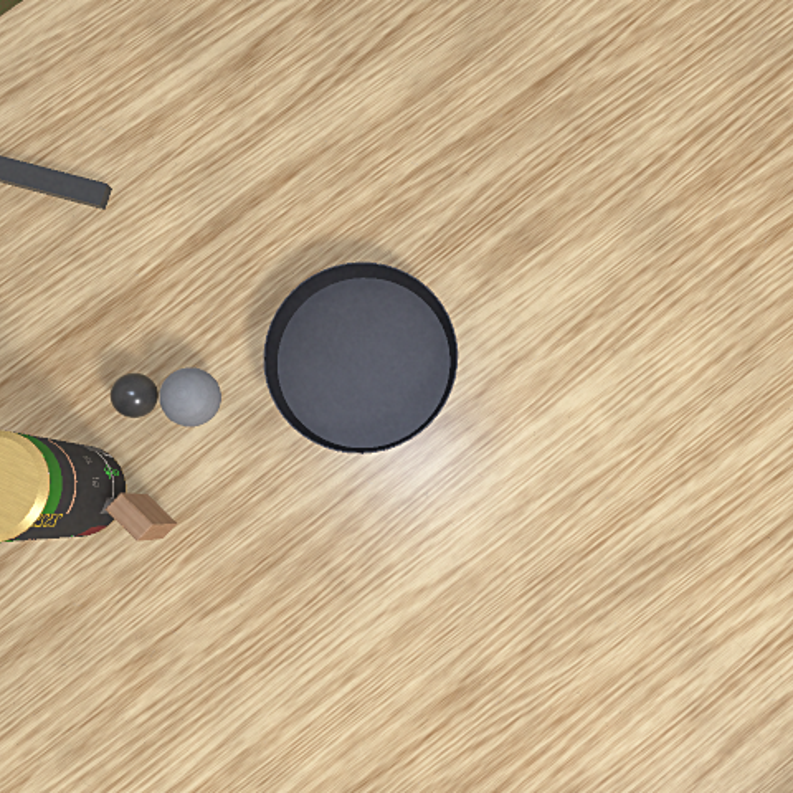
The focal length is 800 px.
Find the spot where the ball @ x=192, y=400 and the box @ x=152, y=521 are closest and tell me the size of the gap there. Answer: 5.6 centimeters
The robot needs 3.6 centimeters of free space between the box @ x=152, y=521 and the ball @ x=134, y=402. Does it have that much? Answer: Yep
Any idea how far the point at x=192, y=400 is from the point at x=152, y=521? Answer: 8.6 centimeters
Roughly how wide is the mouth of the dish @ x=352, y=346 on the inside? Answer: 13.7 centimeters
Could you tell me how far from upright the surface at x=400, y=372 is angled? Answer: 90 degrees
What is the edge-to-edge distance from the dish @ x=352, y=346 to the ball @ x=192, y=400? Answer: 3.5 centimeters
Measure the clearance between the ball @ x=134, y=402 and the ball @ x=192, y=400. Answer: 0.5 centimeters
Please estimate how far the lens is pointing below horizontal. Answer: 81 degrees
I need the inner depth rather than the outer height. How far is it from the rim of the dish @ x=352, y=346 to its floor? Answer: 2.1 centimeters
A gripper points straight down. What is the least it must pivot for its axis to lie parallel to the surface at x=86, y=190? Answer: 89 degrees
